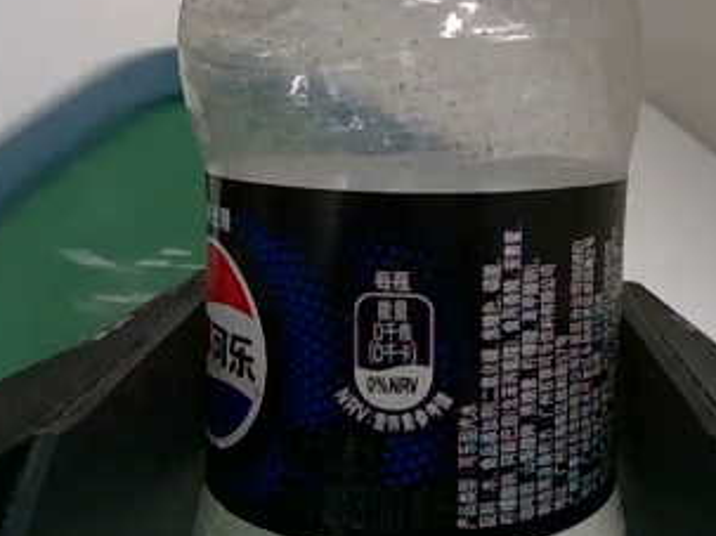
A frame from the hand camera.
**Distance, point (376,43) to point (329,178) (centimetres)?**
1.5 cm.

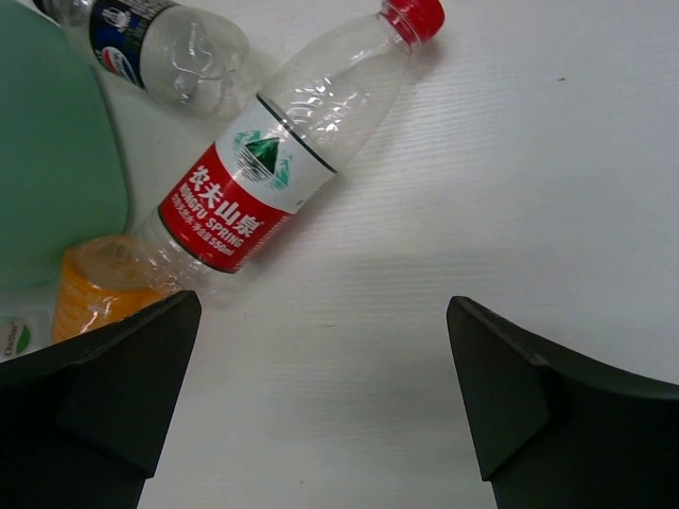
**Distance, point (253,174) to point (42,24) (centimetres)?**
17.7 cm.

